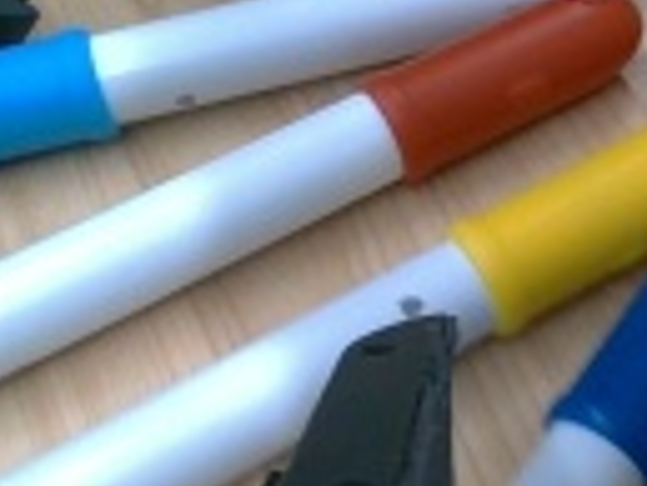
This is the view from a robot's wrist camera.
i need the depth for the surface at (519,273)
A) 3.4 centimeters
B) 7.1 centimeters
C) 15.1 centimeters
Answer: C
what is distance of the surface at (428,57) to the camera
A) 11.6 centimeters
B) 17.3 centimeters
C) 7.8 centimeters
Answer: B
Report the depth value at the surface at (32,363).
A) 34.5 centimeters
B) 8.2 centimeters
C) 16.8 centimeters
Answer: C
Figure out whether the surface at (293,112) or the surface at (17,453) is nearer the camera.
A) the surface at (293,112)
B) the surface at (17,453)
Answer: B
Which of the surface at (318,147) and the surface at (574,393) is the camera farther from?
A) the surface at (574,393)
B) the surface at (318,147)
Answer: B
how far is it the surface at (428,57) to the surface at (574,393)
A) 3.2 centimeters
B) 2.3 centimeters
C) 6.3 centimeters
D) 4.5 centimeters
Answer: C
